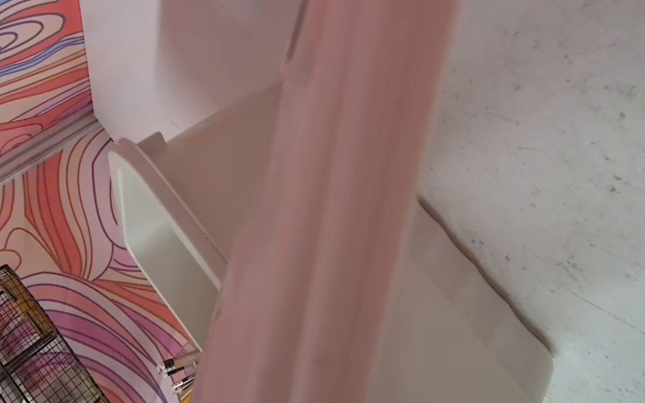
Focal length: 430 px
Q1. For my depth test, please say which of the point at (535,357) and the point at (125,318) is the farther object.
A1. The point at (125,318).

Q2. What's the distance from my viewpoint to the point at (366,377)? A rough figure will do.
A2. 7 cm.

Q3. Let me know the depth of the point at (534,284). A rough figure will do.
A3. 28 cm.

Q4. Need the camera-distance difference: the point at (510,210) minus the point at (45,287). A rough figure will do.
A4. -44 cm.

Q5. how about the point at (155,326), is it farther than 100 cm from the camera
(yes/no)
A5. No.

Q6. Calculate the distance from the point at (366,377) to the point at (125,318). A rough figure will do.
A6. 79 cm.

